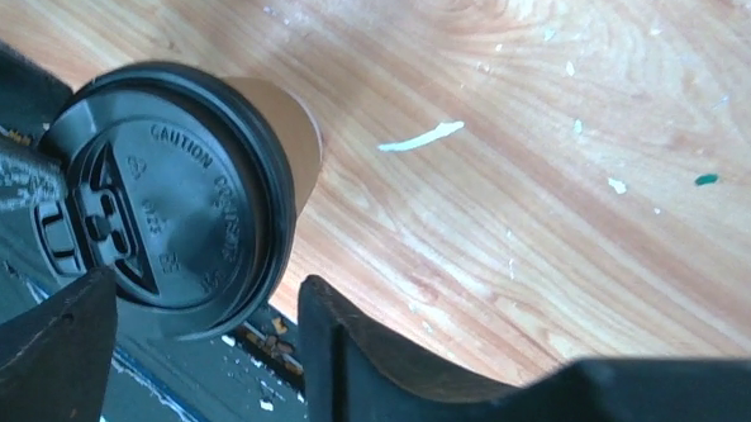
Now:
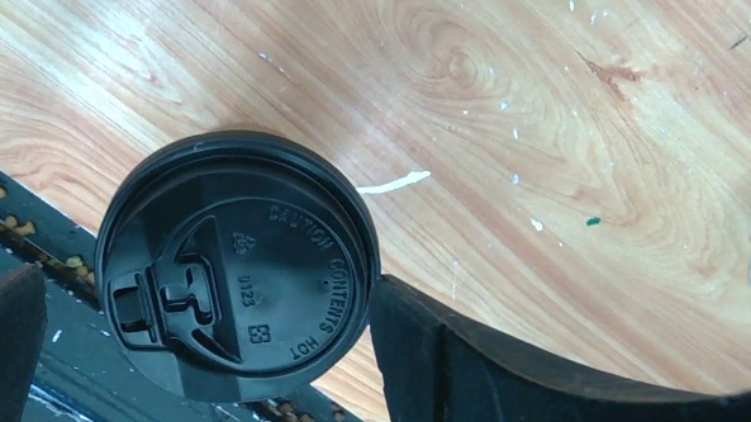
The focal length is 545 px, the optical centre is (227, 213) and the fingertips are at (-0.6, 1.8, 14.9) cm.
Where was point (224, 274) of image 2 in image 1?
[129, 199]
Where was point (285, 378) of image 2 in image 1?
[197, 311]
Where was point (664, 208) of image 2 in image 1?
out of view
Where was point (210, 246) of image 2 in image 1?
[116, 172]
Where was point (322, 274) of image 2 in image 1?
[215, 198]
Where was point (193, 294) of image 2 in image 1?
[110, 223]
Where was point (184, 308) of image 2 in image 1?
[105, 237]
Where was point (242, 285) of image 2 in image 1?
[146, 210]
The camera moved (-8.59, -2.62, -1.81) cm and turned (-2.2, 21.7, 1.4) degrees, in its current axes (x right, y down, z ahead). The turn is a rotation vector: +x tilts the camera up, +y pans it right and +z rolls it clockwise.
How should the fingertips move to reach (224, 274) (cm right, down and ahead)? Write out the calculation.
Same point in image 1: (129, 199)
Lens distortion: small
Without the rotation = (129, 199) rotated by (2.2, -21.7, -1.4) degrees = (-113, 179)
Disparity in x = -113 - 224 = -337 px
Pixels from centre = -113 - 227 = -340 px
Depth = (focal length * move right - pixels from centre * move ahead) / disparity = (545 * (-8.59) - (-340) * (-1.81)) / (-337) = (-4681.55 - 615.4) / (-337) = -5296.95 / (-337) = 15.7 cm
Right of the camera = (x - centre x) * depth / focal length = (224 - 227) * 15.7 / 545 = -0.1 cm
Down from the camera = (y - centre y) * depth / focal length = (274 - 213) * 15.7 / 545 = 1.8 cm
From the fingertips = (right, down, depth) - fingertips = (-0.1, 1.8, 15.7) - (-0.6, 1.8, 14.9) = (0.5, 0.0, 0.8) cm
Is that point where the fingertips would close? maybe
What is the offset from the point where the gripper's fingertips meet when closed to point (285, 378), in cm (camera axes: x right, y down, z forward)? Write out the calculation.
Same point in image 1: (197, 311)
Lens distortion: small
Without the rotation = (197, 311) rotated by (2.2, -21.7, -1.4) degrees = (-22, 301)
Disparity in x = -22 - 285 = -307 px
Pixels from centre = -22 - 227 = -249 px
Depth = (focal length * move right - pixels from centre * move ahead) / disparity = (545 * (-8.59) - (-249) * (-1.81)) / (-307) = (-4681.55 - 450.69) / (-307) = -5132.24 / (-307) = 16.7 cm
Right of the camera = (x - centre x) * depth / focal length = (285 - 227) * 16.7 / 545 = 1.8 cm
Down from the camera = (y - centre y) * depth / focal length = (378 - 213) * 16.7 / 545 = 5.1 cm
From the fingertips = (right, down, depth) - fingertips = (1.8, 5.1, 16.7) - (-0.6, 1.8, 14.9) = (2.4, 3.3, 1.8) cm
Is that point where the fingertips would close? no
